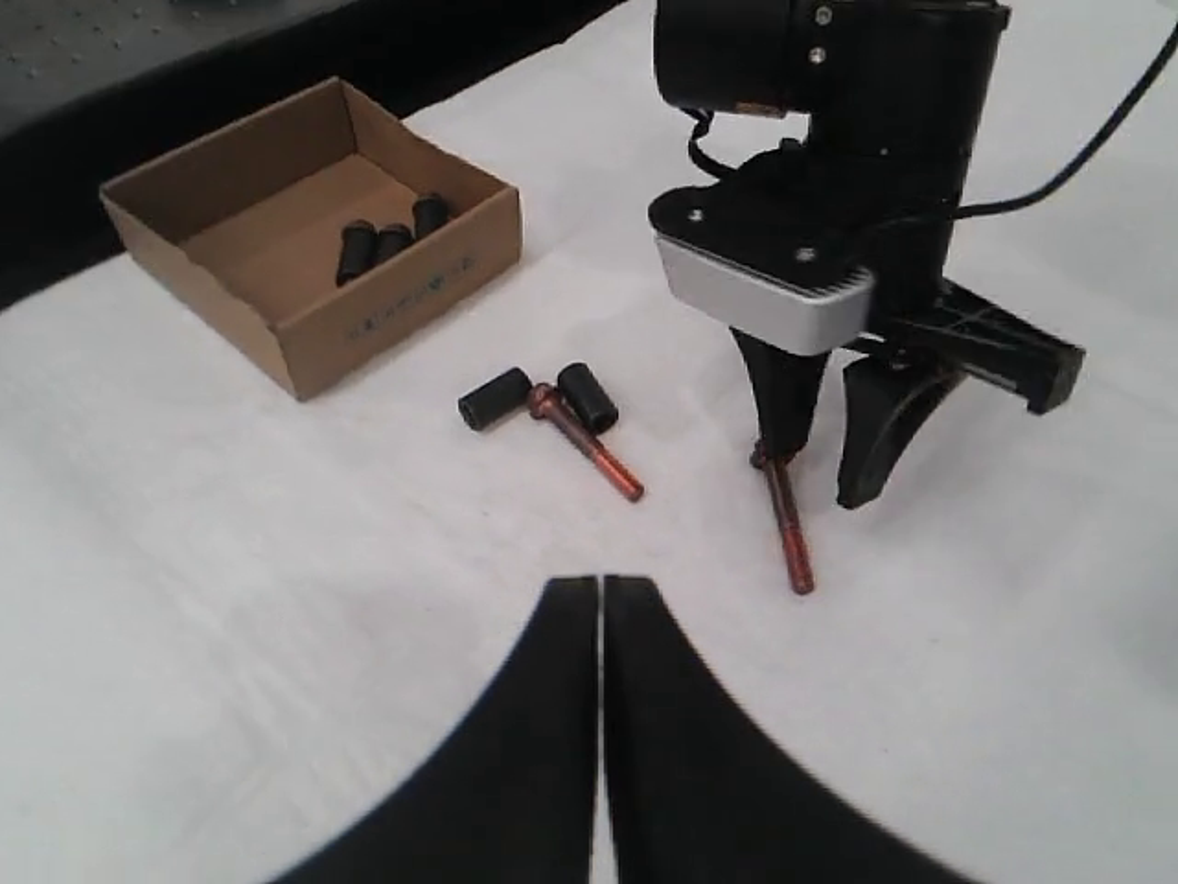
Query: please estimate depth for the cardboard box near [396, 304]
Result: Approx. 445 millimetres
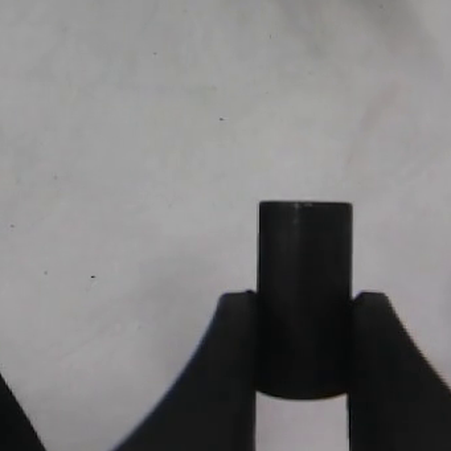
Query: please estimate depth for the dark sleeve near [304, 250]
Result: Approx. 112 millimetres
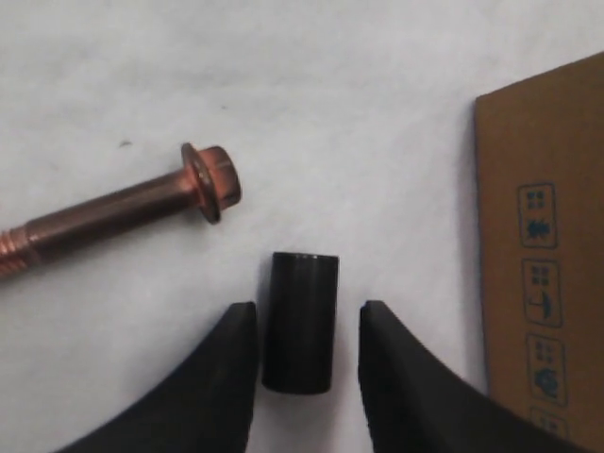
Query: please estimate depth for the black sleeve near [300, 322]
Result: Approx. 118 millimetres
